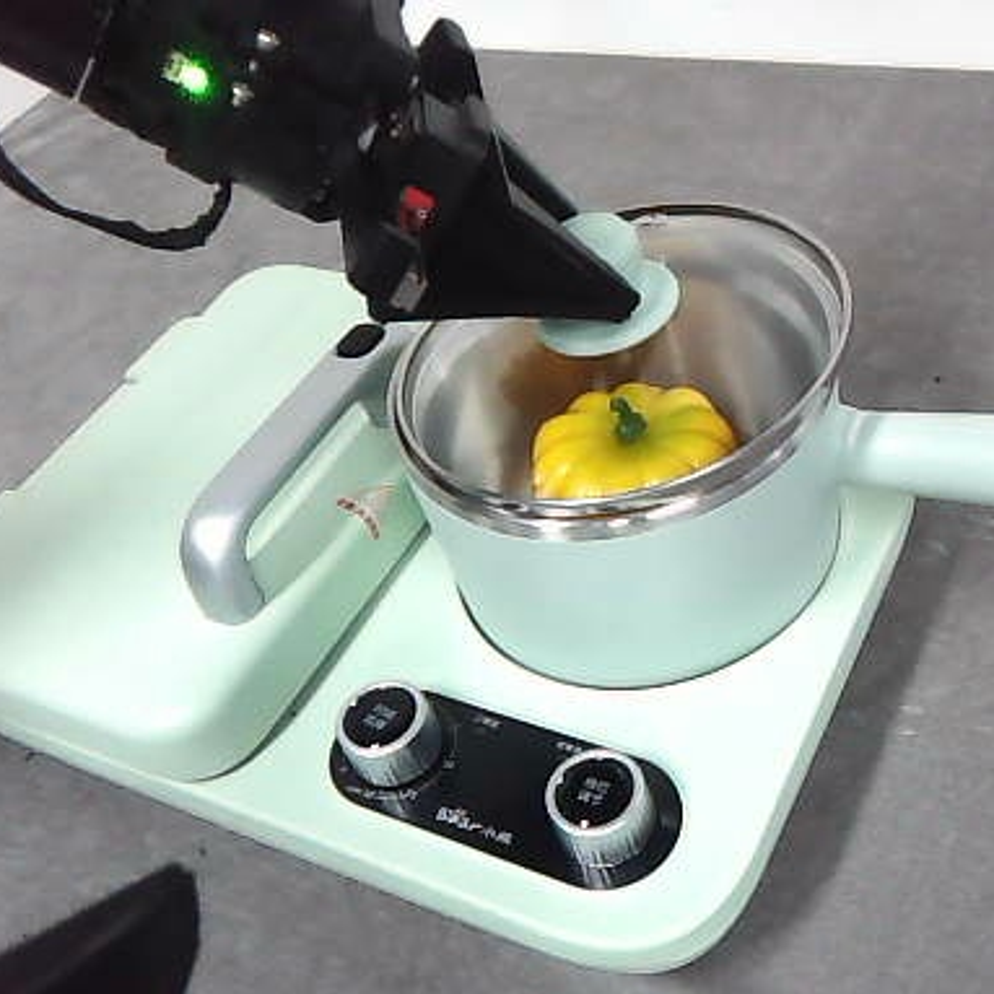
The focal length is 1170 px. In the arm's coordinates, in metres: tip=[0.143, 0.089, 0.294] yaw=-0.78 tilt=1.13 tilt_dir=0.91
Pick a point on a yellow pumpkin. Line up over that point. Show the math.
Yellow pumpkin: at (639, 434)
Spot straight below the gripper: below the picture
Offset right in the picture ≈ -0.035 m
Offset up in the picture ≈ 0.278 m
Picture right, in the arm's axes = (cos(yaw), sin(yaw)) = (cos(-0.78), sin(-0.78)) = (0.711, -0.703)
Picture up, in the arm's axes = (-sin(yaw), cos(yaw)) = (0.703, 0.711)
Move = offset right × picture right + offset up × picture up = -0.035 × (0.711, -0.703) + 0.278 × (0.703, 0.711) = (0.171, 0.222) m
Target = tip + move = (0.143, 0.089) + (0.171, 0.222) = (0.314, 0.311) m
Length of the move = √(0.171² + 0.222²) = 0.280 m
Lined up to begin with (within 0.02 m)? 0.280 ≥ 0.02, so no
